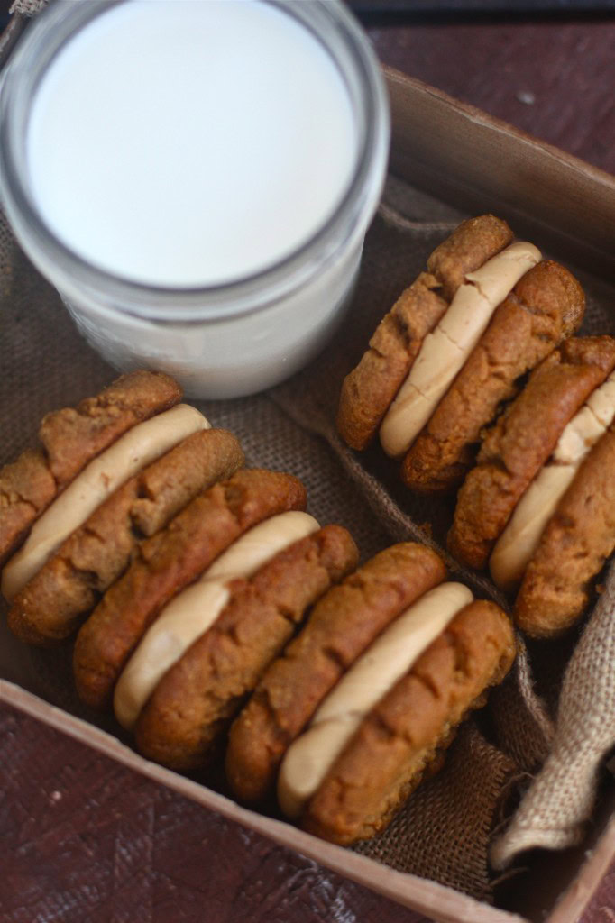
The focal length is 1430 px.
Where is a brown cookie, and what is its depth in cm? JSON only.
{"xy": [322, 660], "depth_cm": 27.9}
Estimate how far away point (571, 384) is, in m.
0.292
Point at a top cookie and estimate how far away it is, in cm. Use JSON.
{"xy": [494, 374], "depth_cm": 29.8}
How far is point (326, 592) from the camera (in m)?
0.289
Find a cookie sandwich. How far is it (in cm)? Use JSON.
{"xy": [370, 695], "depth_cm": 27.4}
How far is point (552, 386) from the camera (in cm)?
29.4
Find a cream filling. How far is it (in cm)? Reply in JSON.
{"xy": [362, 692], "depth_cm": 27.4}
